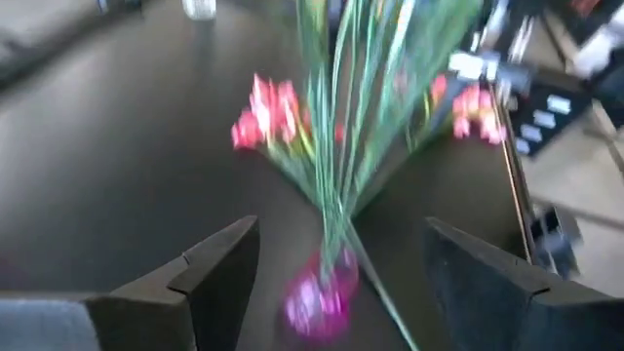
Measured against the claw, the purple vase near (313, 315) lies left.
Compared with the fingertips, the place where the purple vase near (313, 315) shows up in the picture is lower.
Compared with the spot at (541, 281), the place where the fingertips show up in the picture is higher.
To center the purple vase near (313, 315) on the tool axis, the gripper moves 0.011m to the left and 0.172m down.
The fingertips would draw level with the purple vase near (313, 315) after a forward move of 0.143m.
